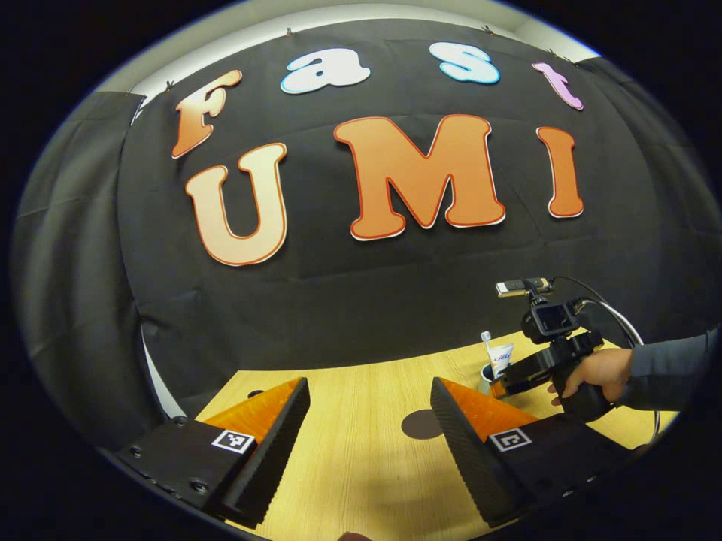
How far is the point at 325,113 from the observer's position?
1.549 feet

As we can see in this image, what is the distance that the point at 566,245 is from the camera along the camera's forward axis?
549 mm

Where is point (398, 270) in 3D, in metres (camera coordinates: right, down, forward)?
(0.090, -0.001, 0.575)

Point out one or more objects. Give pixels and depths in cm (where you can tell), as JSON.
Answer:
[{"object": "coaster", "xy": [421, 425], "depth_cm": 39.1}, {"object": "cup", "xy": [486, 375]}]

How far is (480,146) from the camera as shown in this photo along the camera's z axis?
1.507ft

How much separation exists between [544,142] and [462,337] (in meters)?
0.713

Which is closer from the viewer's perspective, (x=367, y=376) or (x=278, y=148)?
(x=278, y=148)

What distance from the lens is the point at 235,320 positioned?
24.73 inches

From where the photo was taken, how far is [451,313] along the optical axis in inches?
24.35

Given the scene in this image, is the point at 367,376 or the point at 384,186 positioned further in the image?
the point at 367,376

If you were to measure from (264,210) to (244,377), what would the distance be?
592 millimetres

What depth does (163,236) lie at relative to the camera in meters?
0.565

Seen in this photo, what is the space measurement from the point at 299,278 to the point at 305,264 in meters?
0.045

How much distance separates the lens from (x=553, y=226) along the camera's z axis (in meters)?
0.530

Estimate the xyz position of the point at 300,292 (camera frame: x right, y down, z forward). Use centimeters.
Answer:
(-15.5, 6.4, 59.7)

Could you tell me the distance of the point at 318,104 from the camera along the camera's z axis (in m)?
0.467

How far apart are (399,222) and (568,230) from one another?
21.85 inches
